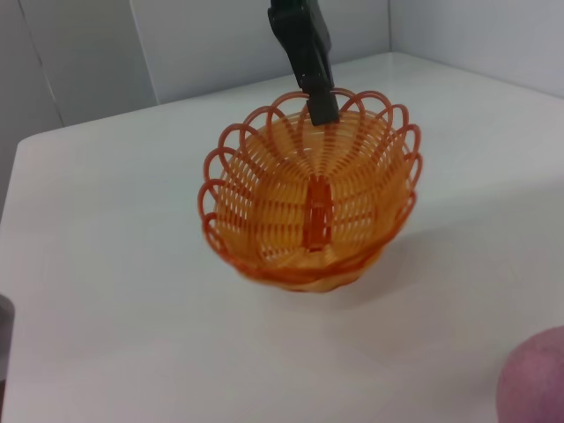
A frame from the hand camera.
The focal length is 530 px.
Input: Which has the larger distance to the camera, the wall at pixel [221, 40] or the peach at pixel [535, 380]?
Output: the wall
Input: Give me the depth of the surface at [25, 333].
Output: ~347 mm
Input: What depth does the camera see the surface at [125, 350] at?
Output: ~318 mm
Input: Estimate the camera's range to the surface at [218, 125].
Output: ~677 mm
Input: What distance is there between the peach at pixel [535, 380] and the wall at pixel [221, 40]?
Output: ~697 mm
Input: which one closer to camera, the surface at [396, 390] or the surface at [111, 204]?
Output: the surface at [396, 390]
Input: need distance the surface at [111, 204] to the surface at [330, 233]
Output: ~254 mm
